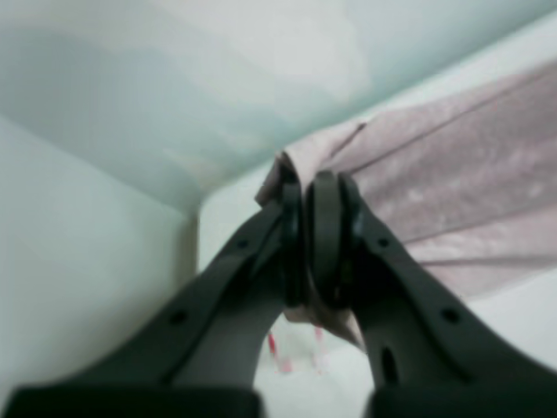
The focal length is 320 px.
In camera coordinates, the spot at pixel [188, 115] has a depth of 50.8 cm.
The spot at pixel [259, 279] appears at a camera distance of 8.5 cm.
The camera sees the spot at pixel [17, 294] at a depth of 43.8 cm.
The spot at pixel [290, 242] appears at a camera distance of 9.3 cm.
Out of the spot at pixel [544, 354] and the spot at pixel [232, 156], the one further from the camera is the spot at pixel [232, 156].
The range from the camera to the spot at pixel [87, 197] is 55.0 cm.
